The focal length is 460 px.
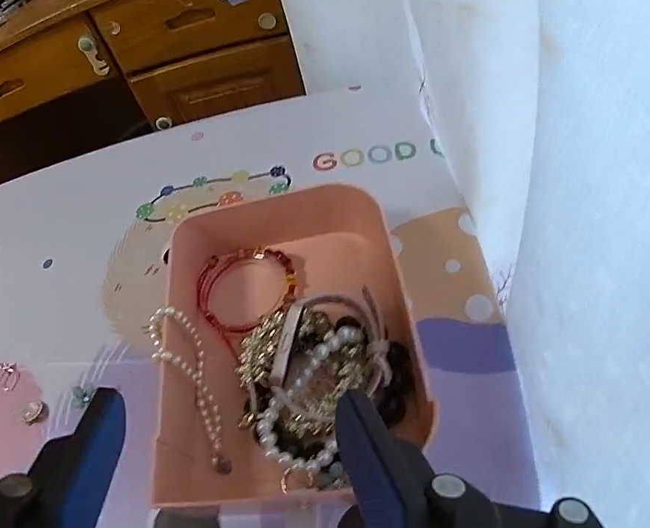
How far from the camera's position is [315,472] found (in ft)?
0.66

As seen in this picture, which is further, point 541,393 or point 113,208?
point 113,208

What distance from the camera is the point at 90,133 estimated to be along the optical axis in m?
1.13

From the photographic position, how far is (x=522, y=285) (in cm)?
19.5

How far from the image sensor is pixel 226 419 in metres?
0.24

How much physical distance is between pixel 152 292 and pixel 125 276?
0.101ft

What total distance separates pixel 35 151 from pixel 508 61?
4.015 ft

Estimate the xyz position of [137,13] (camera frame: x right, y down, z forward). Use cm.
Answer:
(-30.1, -43.9, 64.9)

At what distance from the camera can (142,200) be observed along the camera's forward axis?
36.2 centimetres

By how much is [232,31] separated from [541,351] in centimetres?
73.4

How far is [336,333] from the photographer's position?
23.4cm

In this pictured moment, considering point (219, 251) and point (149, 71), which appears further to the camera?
point (149, 71)

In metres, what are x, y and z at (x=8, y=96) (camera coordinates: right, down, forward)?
(-0.629, -0.360, 0.719)

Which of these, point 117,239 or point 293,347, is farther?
point 117,239

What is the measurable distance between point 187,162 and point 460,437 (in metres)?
0.31

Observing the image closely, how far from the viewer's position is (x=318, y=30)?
0.40 metres

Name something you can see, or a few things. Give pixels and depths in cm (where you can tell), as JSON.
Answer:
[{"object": "pearl necklace", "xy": [188, 354]}, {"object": "pink box", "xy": [385, 243], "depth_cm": 25.4}, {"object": "curtain", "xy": [599, 139], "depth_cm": 9.2}, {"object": "table", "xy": [21, 243], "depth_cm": 36.0}]

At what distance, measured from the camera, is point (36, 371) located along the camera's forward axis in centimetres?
27.7
